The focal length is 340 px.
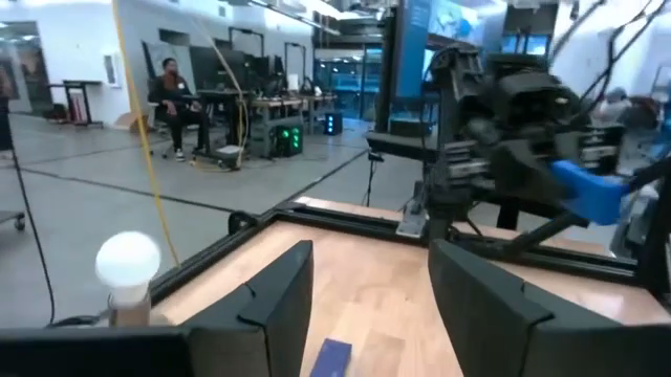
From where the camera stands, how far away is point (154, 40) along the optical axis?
201.68 inches

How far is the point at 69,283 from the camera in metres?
1.957

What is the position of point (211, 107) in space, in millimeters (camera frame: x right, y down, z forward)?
(-1815, -1213, 4837)

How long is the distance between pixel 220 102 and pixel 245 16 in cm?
170.9

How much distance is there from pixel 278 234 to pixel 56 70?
6472 mm

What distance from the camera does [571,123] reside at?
0.354 metres

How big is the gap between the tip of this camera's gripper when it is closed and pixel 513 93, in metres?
0.315

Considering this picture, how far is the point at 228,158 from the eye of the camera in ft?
14.978

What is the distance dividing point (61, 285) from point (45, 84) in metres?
4.761

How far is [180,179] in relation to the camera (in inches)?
157.57

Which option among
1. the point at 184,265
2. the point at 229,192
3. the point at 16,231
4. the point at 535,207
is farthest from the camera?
the point at 229,192

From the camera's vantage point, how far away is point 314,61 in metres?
5.726

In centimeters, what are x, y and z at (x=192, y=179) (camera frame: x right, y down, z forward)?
(-173.4, -14.9, 402.5)

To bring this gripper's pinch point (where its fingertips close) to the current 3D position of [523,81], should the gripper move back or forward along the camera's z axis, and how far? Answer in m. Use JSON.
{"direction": "forward", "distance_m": 0.250}

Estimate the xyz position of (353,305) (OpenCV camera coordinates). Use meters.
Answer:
(0.023, 0.171, 0.512)

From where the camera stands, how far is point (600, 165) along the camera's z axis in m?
0.357

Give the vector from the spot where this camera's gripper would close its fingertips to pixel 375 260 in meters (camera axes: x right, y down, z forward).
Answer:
(0.062, 0.111, 0.540)

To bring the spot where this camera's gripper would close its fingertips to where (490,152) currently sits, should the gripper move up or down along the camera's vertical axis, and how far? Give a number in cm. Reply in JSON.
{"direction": "up", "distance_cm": 6.1}

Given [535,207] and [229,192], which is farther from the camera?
[229,192]

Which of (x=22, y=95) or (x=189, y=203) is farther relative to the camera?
(x=22, y=95)

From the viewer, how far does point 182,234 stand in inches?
106.00

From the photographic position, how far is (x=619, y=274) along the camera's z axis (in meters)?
0.600

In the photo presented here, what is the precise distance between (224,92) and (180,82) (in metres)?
0.764

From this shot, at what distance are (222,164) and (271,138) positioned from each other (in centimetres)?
82.6

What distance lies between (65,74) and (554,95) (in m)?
6.871

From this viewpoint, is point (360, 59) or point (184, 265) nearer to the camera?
point (184, 265)

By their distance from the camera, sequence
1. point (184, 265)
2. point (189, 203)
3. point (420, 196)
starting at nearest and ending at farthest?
point (184, 265) < point (420, 196) < point (189, 203)
